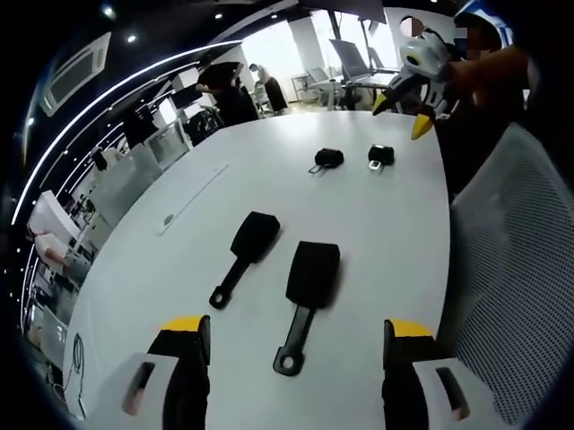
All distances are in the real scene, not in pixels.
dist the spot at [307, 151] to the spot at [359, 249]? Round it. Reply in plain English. Looks like 12 in.
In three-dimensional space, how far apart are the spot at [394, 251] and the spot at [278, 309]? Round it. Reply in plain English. Estimated: 6 in.
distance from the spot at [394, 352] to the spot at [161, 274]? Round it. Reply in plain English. I get 16 in.
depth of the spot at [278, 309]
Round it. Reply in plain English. The spot at [278, 309] sits about 8 in away.
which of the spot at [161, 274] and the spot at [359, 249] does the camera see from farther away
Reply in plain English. The spot at [161, 274] is the more distant one.
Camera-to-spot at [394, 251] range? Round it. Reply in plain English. It's about 9 in away.
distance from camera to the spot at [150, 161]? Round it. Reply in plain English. 30 in.
